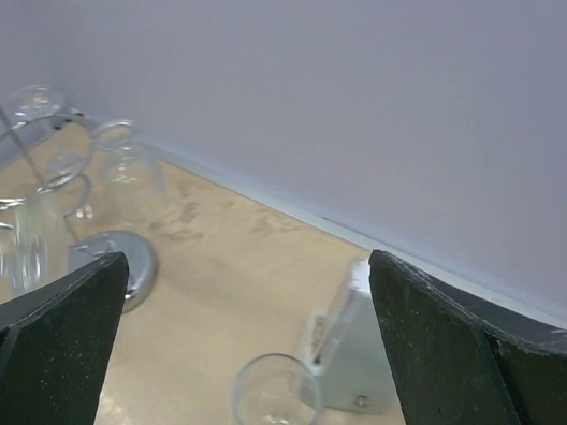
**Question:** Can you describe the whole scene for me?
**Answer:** Two dark gripper fingers reach in from the left and right over a light wooden surface beside a plain pale wall. On the left, clear glasses hang on a metal rack with a round base, and another clear glass is between the fingers near the bottom. A white boxy object sits on the right, partly hidden by the right finger.

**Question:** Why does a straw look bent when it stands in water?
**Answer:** Refraction of light

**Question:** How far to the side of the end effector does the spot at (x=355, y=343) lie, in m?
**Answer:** Best guess: 0.097 meters to the right.

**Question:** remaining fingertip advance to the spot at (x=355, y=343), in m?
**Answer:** Roughly 0.069 meters ahead of the tips.

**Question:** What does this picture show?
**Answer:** It shows a gripper's view of a wooden surface with a clear glass, a metal rack holding more glasses, and a white boxy object.

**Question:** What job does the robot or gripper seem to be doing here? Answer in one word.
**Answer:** Tidying

